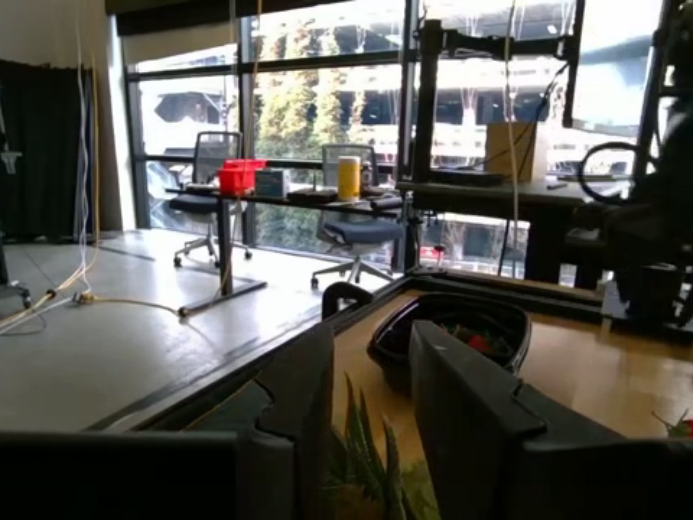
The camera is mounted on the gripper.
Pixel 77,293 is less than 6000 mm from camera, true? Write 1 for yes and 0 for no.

1

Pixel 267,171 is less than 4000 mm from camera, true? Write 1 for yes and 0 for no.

1

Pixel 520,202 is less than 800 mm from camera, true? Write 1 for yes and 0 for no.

0

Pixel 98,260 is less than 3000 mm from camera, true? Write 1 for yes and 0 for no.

0

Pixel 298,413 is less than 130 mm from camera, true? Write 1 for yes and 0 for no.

1

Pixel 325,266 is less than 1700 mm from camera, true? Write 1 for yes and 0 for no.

0

